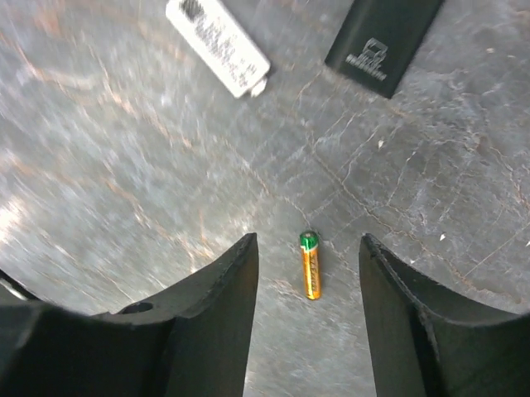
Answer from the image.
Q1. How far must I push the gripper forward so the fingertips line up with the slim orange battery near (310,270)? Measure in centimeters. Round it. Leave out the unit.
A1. 2

